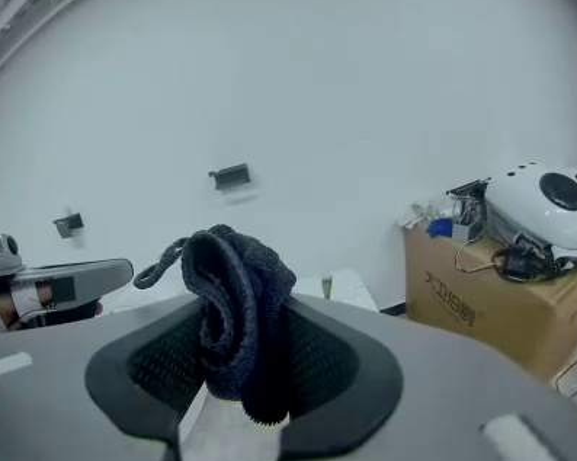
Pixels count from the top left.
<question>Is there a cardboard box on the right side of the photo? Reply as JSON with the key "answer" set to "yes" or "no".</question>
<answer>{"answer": "yes"}</answer>
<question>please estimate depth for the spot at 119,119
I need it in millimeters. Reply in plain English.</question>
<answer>Along the camera's viewing axis, the spot at 119,119 is 859 mm out.</answer>
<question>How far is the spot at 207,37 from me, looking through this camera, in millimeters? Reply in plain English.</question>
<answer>The camera is separated from the spot at 207,37 by 763 mm.</answer>
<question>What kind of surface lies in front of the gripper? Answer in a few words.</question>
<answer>A smooth grey tabletop</answer>
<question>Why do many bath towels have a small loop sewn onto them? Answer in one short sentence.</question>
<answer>The loop lets the towel be hung on a hook to dry.</answer>
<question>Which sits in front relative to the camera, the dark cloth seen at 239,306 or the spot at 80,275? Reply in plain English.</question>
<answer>Looking at the dark cloth seen at 239,306 and the spot at 80,275, what sits nearer the lens is the dark cloth seen at 239,306.</answer>
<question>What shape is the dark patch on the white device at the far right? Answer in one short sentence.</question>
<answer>The dark patch is oval.</answer>
